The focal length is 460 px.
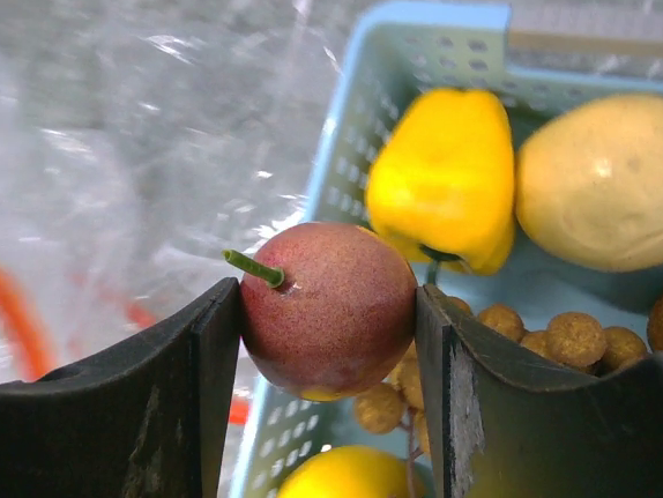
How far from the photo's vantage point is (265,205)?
301 millimetres

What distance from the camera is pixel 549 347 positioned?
0.580 feet

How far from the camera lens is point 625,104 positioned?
6.85 inches

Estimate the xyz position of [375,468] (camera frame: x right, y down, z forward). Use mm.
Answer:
(20, 98, 205)

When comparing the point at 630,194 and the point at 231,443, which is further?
the point at 231,443

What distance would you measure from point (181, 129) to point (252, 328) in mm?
243

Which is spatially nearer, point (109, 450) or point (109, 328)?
point (109, 450)

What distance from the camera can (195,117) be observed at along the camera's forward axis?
0.33 m

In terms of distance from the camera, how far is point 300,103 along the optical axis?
0.979 feet

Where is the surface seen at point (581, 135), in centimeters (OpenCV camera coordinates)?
(10.1, -4.6, 17.7)

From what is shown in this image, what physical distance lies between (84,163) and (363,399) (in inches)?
11.64

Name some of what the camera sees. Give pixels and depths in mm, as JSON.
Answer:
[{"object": "yellow pepper-shaped fruit", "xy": [445, 175], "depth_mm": 192}, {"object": "dark red apple", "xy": [332, 304], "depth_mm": 124}]

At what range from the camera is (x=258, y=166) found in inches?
12.01

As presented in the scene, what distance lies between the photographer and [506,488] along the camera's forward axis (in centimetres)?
6.6

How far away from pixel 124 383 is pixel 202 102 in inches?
11.55

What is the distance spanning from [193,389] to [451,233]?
0.418 feet

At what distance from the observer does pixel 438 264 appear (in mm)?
228

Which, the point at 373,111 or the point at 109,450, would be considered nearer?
the point at 109,450
